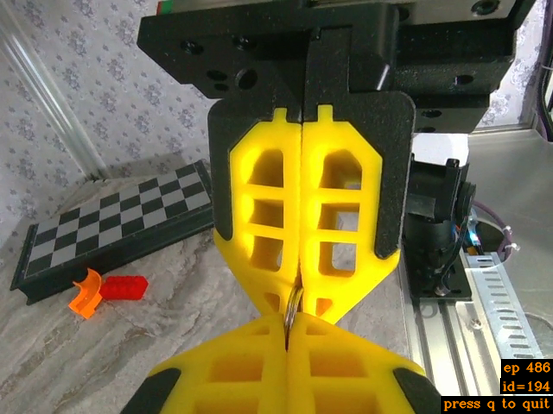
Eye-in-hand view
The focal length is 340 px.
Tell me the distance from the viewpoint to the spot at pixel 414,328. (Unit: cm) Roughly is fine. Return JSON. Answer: {"result_cm": 39}
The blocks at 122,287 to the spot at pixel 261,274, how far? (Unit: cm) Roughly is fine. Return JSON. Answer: {"result_cm": 48}
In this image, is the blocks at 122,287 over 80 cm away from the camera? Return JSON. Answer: {"result": false}
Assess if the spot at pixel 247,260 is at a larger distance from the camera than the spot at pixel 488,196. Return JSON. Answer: {"result": false}
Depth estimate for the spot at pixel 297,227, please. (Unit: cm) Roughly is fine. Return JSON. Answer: {"result_cm": 9}
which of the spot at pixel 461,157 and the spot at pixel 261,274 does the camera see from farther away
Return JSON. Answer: {"result": "spot at pixel 461,157"}
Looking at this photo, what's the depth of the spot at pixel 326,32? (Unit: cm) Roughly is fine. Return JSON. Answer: {"result_cm": 8}
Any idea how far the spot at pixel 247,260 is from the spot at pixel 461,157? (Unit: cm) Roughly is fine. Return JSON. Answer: {"result_cm": 34}
